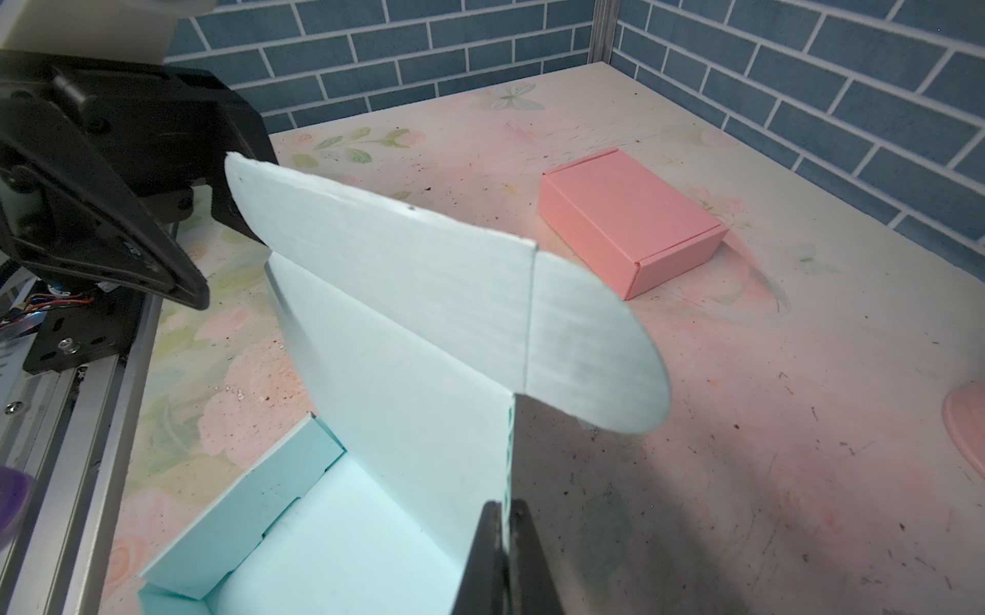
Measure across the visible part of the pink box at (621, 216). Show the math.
True size: about 16.0 cm
Edge pixels: (562, 165), (684, 271)
Size in pixels = sqrt((684 - 562)^2 + (271 - 165)^2) = 162 px
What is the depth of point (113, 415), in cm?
27.3
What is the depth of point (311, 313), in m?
0.161
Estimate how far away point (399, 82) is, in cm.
60.5
